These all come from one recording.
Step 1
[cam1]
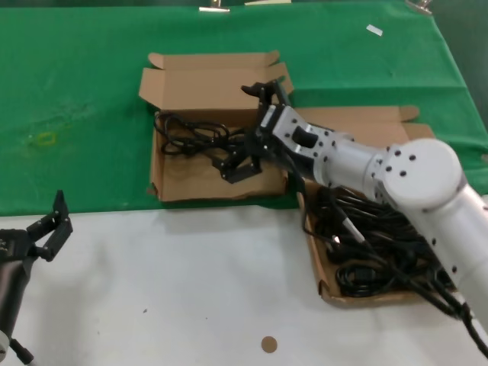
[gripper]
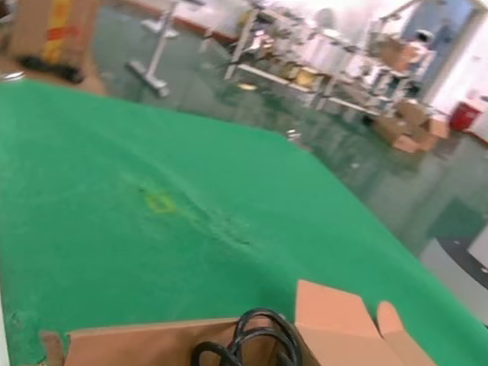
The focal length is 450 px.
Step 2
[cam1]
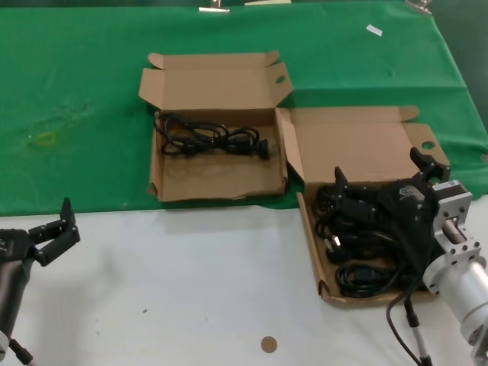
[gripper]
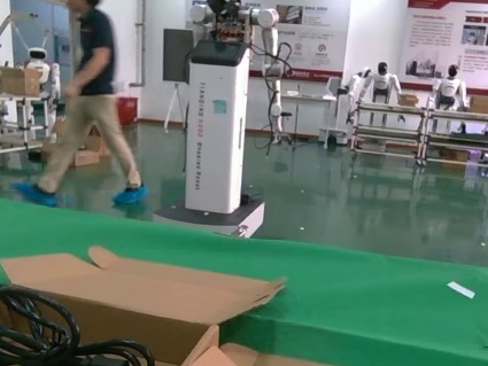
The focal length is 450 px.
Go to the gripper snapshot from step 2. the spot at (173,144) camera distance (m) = 6.13
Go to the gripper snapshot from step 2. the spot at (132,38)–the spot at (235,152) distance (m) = 5.14
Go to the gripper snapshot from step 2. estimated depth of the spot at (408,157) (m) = 5.86
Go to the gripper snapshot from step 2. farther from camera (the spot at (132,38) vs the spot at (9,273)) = spot at (132,38)
